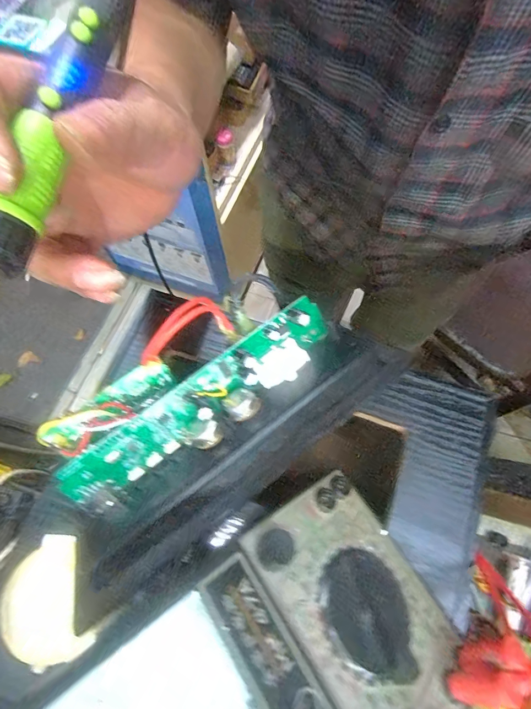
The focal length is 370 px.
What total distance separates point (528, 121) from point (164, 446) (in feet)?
0.96

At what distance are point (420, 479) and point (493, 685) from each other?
100 millimetres

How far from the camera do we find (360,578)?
0.539ft

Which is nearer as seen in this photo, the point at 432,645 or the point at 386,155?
the point at 432,645

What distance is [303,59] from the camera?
10.43 inches

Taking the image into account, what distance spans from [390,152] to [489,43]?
9.4 cm

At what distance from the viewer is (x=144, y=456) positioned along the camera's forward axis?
0.601 ft

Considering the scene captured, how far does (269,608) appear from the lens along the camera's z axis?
133mm

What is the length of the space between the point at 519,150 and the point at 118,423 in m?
0.31

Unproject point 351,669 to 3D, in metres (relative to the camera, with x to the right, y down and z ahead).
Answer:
(0.033, 0.121, 0.142)

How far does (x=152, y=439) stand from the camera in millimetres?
183

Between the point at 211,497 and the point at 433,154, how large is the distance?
0.27m

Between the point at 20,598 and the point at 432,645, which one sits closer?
the point at 432,645

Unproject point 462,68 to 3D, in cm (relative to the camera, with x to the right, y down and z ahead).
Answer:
(10.7, -15.4, 19.9)

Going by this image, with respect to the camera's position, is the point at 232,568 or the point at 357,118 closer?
the point at 232,568

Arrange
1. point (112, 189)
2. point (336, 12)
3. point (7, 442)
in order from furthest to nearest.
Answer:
point (7, 442)
point (336, 12)
point (112, 189)

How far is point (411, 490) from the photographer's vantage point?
0.22 meters

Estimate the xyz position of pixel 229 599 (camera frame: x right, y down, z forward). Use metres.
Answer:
(-0.012, 0.086, 0.129)

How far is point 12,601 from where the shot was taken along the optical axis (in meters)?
0.20

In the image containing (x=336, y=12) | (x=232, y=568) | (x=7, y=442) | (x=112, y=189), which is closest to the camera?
(x=232, y=568)

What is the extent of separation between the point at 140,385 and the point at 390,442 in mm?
159

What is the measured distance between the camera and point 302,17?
0.791ft

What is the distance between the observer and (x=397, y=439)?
23.9 cm
